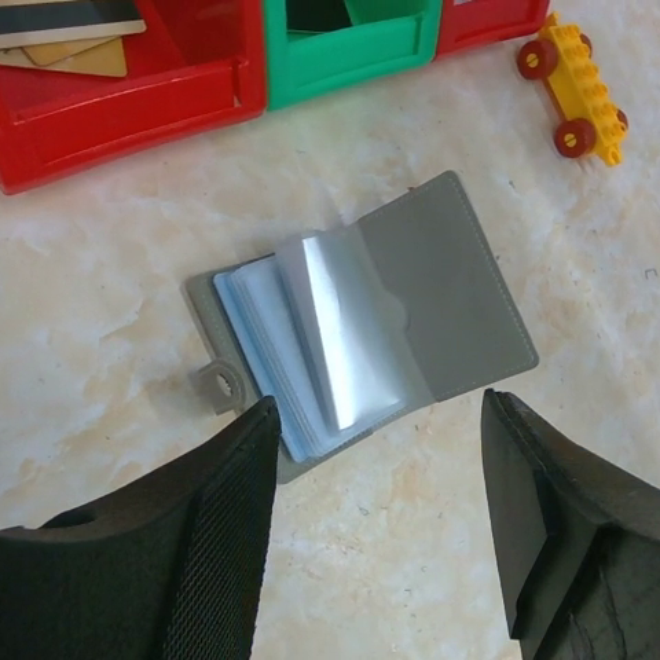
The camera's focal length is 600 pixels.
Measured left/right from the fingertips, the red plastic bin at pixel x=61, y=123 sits 12.3cm left.
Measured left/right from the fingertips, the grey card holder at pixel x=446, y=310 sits 2.8cm right.
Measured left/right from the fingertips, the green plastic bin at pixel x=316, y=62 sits 3.6cm left.
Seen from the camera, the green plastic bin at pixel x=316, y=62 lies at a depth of 29.0cm.
